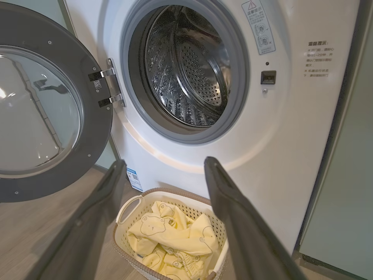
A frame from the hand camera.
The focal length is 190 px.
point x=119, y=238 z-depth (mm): 503
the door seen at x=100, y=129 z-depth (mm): 558
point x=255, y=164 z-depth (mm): 419
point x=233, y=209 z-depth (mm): 76
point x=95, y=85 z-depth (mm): 522
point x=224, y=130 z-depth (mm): 446
